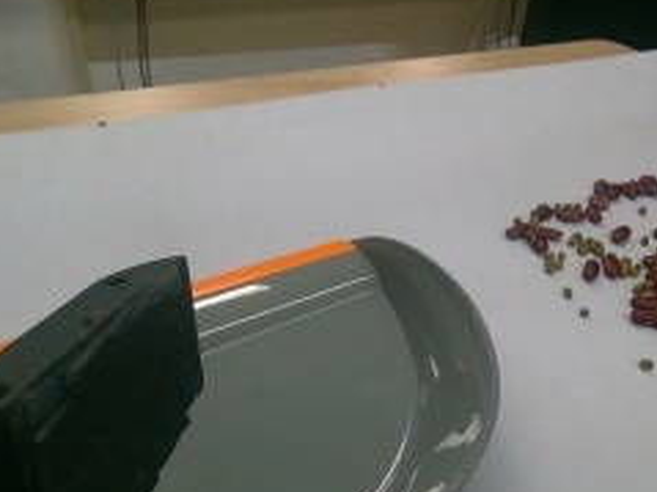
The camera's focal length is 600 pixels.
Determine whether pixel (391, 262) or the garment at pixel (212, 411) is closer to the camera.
No garment in view.

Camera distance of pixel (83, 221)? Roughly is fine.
29cm.

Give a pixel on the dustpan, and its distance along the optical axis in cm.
(301, 419), 20cm

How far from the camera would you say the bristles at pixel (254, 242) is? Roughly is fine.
Not in this picture.

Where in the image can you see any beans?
(655, 267)

